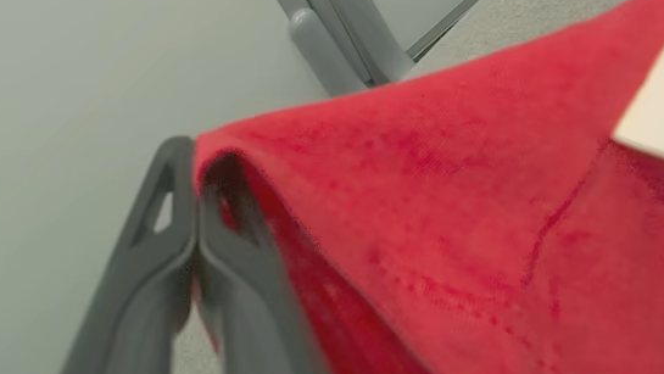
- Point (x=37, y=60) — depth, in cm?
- 50.0 centimetres
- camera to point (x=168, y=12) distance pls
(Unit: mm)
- 562 millimetres
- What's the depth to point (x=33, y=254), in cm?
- 58.2 centimetres
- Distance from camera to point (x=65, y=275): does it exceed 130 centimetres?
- nope
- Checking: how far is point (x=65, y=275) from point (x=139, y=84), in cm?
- 22.9 centimetres
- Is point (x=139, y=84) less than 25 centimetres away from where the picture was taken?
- nope
